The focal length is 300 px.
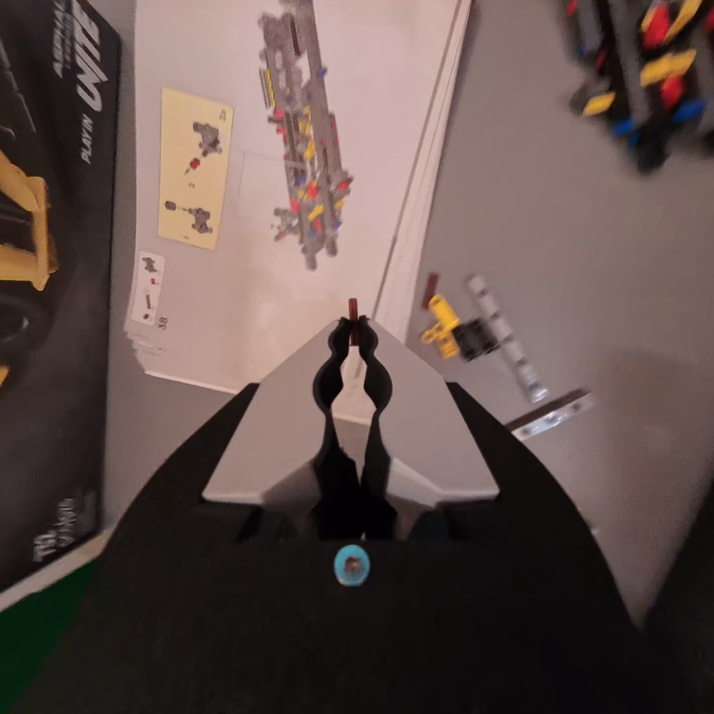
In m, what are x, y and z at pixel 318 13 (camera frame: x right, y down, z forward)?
(-0.023, -0.204, 0.178)

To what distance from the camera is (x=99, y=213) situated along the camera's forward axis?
21.8 cm

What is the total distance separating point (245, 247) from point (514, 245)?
17.8 cm

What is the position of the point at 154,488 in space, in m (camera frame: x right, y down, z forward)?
(-0.044, 0.029, 0.065)

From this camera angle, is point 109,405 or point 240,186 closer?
point 240,186

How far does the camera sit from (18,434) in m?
0.185

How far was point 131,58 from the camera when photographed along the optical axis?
221 millimetres

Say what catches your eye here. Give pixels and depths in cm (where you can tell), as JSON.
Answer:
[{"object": "small brown axle", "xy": [353, 317]}, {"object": "open instruction booklet", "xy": [239, 301], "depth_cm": 21.6}]

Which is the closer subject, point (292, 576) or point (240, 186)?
point (292, 576)

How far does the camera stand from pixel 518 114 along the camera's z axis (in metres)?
0.182

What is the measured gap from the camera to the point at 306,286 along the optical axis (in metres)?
0.207

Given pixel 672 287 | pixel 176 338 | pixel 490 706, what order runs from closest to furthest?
pixel 490 706 < pixel 672 287 < pixel 176 338

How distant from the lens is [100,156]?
0.214 meters

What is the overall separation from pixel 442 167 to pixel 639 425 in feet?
0.652

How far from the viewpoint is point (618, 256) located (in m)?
0.177

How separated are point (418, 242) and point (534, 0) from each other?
0.497ft

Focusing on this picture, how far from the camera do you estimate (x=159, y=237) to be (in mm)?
219

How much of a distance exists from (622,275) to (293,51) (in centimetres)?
24.0
